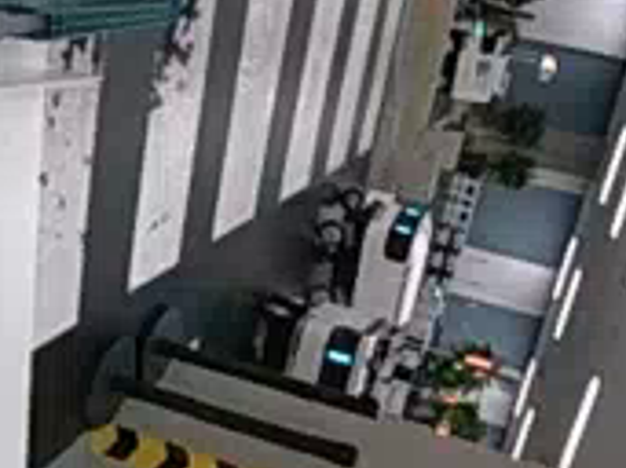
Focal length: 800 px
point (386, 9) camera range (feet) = 18
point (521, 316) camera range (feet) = 47
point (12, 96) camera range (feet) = 2
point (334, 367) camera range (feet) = 14
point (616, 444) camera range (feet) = 23
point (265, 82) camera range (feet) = 12
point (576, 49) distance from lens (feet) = 46
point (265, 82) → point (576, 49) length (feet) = 38
